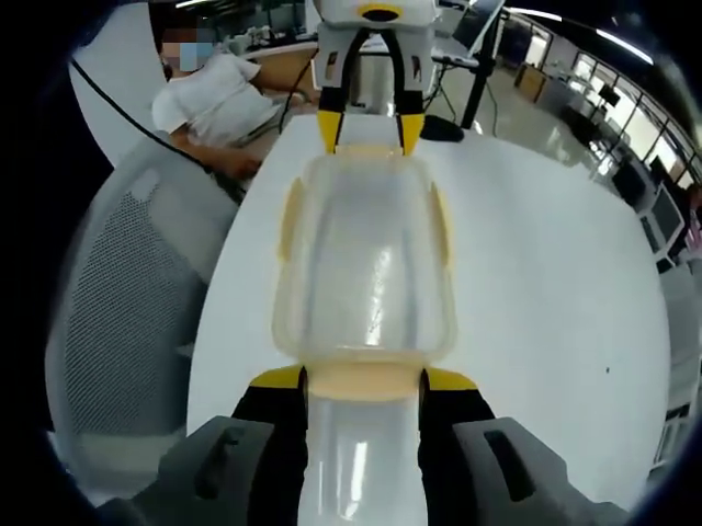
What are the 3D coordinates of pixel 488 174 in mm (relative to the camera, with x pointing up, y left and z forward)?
(158, -219, 332)

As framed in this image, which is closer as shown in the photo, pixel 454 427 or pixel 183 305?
pixel 454 427

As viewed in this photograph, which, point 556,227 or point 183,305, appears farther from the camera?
point 556,227

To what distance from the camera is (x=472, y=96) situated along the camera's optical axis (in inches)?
19.72

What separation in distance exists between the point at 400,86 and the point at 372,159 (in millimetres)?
74

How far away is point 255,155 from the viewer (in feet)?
2.050

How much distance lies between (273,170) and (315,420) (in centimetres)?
34.6

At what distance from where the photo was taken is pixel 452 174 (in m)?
0.325

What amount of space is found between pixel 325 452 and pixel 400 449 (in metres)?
0.072

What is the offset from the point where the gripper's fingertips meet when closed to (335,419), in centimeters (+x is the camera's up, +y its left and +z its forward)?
(-8.7, 3.5, 5.5)

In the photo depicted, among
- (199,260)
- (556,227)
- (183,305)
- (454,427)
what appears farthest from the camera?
(556,227)

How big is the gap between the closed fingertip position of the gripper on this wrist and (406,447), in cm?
12.8

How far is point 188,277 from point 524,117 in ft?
12.860

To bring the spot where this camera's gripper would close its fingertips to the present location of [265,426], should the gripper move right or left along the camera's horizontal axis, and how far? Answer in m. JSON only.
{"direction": "left", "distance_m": 0.040}

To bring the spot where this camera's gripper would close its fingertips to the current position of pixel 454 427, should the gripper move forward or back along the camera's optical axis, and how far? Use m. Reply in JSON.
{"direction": "back", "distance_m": 0.074}

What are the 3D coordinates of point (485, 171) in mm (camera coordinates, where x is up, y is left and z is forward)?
(165, -215, 336)

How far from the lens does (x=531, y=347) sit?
0.680 ft

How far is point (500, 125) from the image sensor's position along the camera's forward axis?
6.390ft

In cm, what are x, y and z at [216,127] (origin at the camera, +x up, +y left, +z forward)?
(50.4, 52.0, 60.8)

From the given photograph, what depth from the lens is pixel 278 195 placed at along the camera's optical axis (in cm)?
30.3

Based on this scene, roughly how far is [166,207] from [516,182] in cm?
53.6

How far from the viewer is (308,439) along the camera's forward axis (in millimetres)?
172

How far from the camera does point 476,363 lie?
8.06 inches

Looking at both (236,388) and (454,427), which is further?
(236,388)

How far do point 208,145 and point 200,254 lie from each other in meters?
0.667

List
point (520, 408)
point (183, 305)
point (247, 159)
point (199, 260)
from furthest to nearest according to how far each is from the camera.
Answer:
point (247, 159), point (199, 260), point (183, 305), point (520, 408)

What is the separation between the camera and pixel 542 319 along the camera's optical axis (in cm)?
22.2
